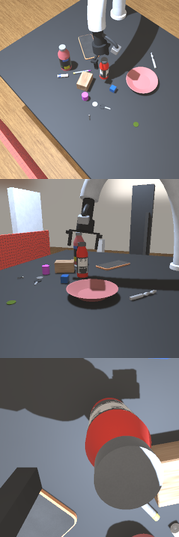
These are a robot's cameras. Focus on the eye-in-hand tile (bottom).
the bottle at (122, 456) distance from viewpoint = 7.2 centimetres.
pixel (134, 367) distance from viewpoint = 17.2 centimetres.
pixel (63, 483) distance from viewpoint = 22.7 centimetres.
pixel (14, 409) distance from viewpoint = 19.6 centimetres.
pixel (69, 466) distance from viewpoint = 21.9 centimetres.
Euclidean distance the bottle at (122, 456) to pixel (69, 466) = 15.2 centimetres.
